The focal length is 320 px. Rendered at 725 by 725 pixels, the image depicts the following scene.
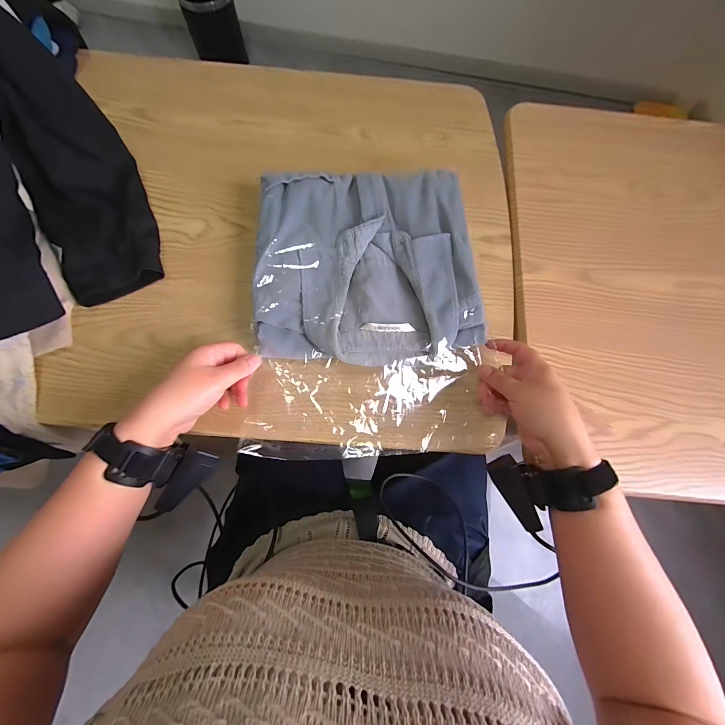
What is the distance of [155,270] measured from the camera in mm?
400

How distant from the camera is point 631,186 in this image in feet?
1.570

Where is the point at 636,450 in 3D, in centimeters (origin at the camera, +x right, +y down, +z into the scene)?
(31.2, 10.0, 36.5)

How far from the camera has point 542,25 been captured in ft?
5.835

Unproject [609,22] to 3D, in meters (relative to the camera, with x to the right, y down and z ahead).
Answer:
(1.252, -1.727, 1.626)

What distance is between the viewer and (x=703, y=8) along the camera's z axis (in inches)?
54.41

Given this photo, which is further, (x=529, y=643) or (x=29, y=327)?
(x=529, y=643)

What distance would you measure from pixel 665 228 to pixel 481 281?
281mm

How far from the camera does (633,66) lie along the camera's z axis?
1.653 meters

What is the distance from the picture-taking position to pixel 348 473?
0.636 metres

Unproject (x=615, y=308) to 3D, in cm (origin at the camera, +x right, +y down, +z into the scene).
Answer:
(33.1, -7.0, 41.8)

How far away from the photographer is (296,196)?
0.388 m

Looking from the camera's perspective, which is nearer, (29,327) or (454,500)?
(29,327)

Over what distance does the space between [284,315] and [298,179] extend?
174 mm

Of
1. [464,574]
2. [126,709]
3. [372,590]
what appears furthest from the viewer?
[464,574]

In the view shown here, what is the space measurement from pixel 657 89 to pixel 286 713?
2.639 metres

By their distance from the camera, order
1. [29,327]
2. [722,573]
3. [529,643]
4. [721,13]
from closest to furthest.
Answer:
[29,327], [529,643], [722,573], [721,13]

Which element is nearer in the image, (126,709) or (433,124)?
(126,709)

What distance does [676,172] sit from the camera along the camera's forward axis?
49.2 centimetres

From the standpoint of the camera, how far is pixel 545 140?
50.6cm

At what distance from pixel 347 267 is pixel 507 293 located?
0.717 ft

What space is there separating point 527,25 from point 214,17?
1667 millimetres

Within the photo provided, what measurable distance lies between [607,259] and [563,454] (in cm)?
31.0
